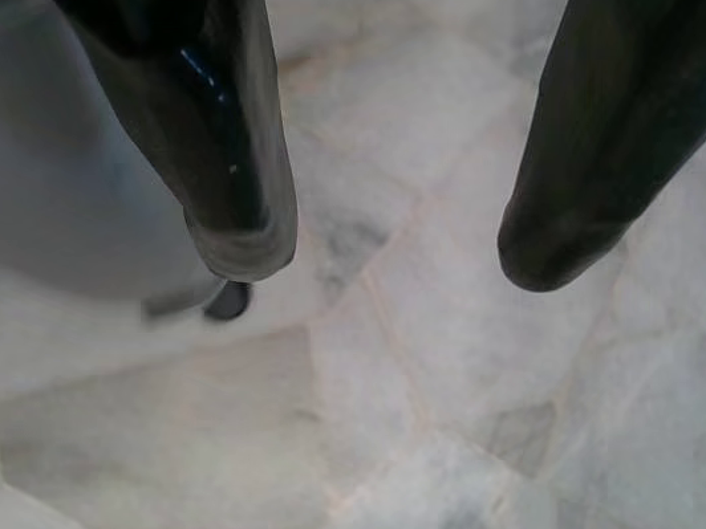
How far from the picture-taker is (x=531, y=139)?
8.5 cm

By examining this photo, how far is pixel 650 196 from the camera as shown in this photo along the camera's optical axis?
68 mm

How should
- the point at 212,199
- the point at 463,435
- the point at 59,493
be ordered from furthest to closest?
1. the point at 463,435
2. the point at 59,493
3. the point at 212,199

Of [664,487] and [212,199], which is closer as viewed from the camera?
[212,199]

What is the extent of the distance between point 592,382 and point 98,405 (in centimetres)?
58.9

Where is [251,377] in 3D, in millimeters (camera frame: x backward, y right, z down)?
(-582, -113, 126)

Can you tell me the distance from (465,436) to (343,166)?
1.173ft

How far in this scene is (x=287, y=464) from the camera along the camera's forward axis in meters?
0.574

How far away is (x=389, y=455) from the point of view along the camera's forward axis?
598mm

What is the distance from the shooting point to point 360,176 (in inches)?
25.28

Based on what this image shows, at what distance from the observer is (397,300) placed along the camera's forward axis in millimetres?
628

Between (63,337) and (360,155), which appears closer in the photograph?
(63,337)

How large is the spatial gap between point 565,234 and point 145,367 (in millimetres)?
558

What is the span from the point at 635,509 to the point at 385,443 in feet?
1.124

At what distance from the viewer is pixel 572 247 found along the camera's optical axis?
8.2cm

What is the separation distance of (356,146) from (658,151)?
23.73 inches

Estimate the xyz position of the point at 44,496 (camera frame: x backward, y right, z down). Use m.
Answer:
(-0.525, -0.315, 0.237)

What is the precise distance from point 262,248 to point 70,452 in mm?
569

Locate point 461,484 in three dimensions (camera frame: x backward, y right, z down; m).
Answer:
(-0.609, 0.128, 0.260)

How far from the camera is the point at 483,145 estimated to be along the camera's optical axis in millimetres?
684

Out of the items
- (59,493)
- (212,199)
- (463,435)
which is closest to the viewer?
(212,199)

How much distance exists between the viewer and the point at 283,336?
0.595m

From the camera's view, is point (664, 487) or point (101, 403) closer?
point (101, 403)
